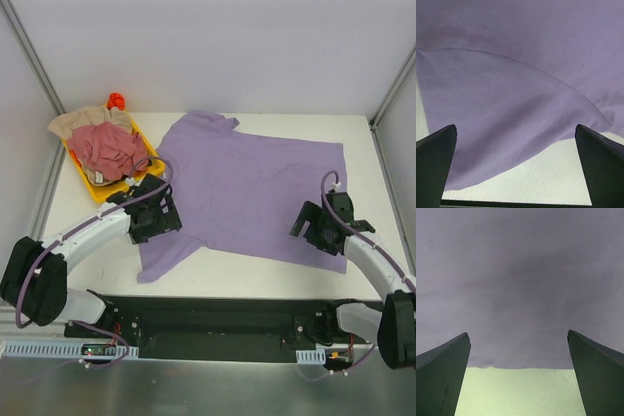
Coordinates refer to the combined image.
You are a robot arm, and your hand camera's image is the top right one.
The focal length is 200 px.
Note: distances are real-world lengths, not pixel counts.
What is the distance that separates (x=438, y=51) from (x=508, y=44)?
61 millimetres

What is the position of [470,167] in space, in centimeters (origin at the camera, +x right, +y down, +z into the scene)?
(-5.9, 7.5, 23.7)

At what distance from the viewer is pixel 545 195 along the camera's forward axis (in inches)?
11.53

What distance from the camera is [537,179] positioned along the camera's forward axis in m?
0.27

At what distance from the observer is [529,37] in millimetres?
177

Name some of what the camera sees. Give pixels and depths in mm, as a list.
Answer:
- sleeve [506, 118]: 214 mm

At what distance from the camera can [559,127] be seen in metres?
0.23

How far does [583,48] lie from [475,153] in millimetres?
162

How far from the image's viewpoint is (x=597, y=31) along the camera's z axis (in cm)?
18.6

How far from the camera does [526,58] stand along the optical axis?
18.6cm

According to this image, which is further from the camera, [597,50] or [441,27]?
[597,50]

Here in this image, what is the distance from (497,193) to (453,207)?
0.204 ft

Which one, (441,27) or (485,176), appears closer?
(441,27)

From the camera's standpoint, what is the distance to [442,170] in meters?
0.12

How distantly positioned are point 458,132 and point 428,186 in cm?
11.1

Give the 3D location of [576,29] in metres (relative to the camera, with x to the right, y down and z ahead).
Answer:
(0.051, -0.068, 0.182)

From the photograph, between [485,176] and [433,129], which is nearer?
[433,129]

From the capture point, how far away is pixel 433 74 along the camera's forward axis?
0.18 m
